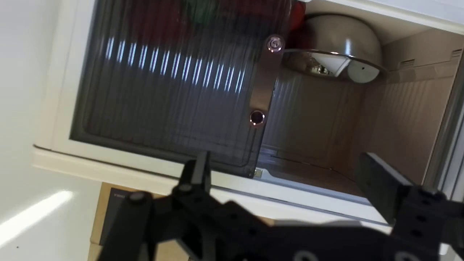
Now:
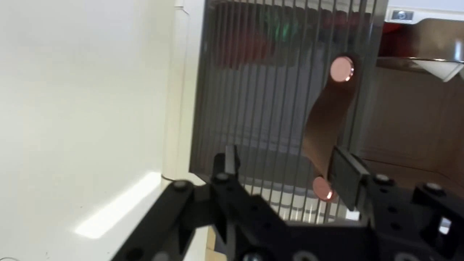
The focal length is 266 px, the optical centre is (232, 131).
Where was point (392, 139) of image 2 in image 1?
[297, 138]
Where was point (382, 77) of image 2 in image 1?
[291, 78]
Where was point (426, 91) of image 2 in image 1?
[326, 95]
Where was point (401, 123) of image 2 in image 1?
[305, 123]
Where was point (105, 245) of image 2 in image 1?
out of view
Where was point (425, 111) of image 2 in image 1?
[324, 113]
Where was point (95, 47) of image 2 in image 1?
out of view
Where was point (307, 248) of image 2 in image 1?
on the gripper
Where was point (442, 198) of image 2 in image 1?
on the gripper
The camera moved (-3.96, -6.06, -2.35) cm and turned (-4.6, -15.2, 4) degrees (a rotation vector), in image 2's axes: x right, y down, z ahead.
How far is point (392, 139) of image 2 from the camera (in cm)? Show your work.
Match in image 1: (297, 138)
Lens distortion: small
Corrected for the turn = (297, 138) rotated by (4.6, 15.2, -4) degrees = (379, 108)
Shift in y = 108 - 139 = -31 px
Pixels from centre = 108 - 131 = -23 px
Depth = (focal length * move down - pixels from centre * move ahead) / shift = (266 * (-6.06) - (-23) * (-2.35)) / (-31) = (-1611.96 - 54.05) / (-31) = -1666.01 / (-31) = 53.7 cm
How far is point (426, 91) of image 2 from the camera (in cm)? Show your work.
Match in image 1: (326, 95)
Lens distortion: small
Corrected for the turn = (326, 95) rotated by (4.6, 15.2, -4) degrees = (414, 56)
Shift in y = 56 - 91 = -35 px
Pixels from centre = 56 - 131 = -75 px
Depth = (focal length * move down - pixels from centre * move ahead) / shift = (266 * (-6.06) - (-75) * (-2.35)) / (-35) = (-1611.96 - 176.25) / (-35) = -1788.21 / (-35) = 51.1 cm
